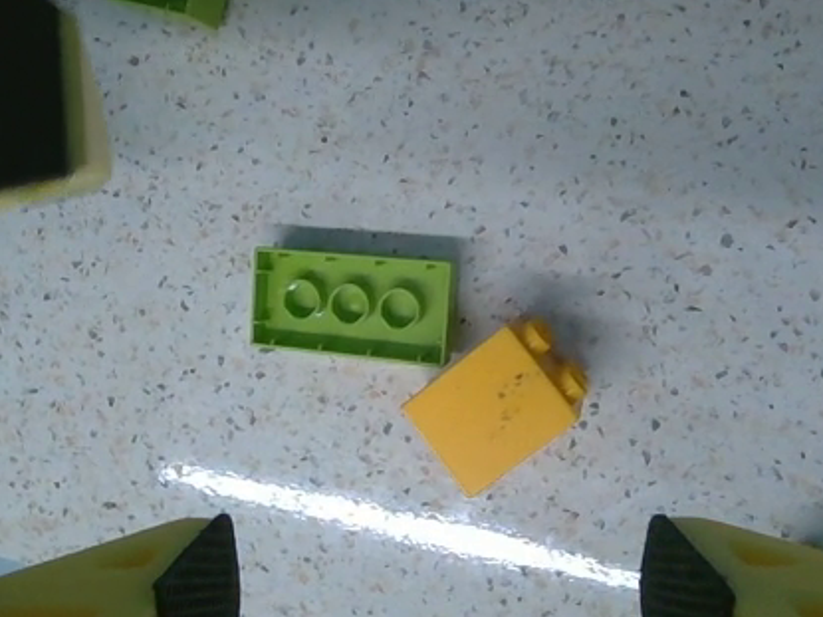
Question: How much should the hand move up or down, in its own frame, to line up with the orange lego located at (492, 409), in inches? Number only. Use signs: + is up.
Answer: -2.1

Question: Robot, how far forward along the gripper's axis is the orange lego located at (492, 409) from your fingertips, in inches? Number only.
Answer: 4.0

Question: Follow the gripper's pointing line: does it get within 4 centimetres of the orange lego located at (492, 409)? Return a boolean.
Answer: false

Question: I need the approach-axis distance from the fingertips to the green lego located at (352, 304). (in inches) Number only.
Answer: 5.7

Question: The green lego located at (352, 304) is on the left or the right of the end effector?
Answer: left

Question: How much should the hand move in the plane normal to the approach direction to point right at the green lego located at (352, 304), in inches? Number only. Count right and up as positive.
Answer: [-1.0, -1.8]

